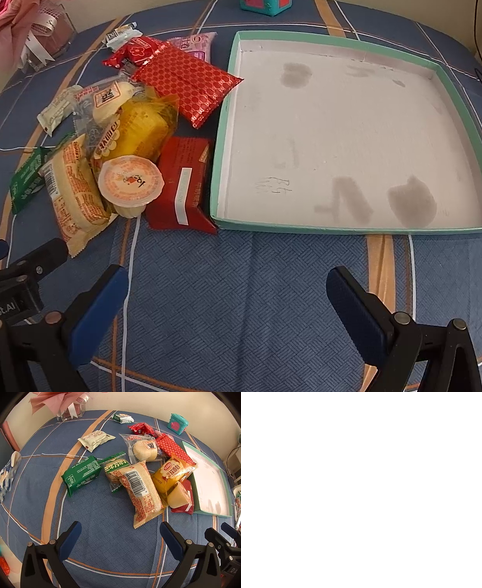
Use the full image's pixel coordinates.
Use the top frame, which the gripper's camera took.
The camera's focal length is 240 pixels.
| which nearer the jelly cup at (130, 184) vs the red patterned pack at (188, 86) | the jelly cup |
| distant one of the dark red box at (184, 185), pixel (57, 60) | pixel (57, 60) |
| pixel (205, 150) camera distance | 18.5 cm |
